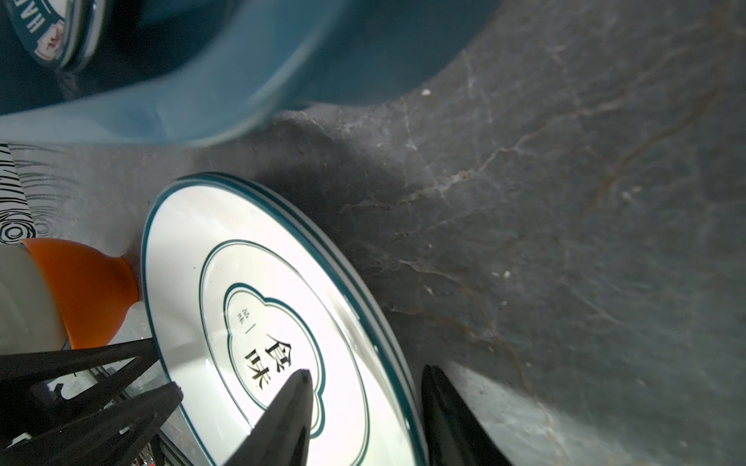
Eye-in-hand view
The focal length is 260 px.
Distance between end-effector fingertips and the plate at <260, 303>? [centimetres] 7.4
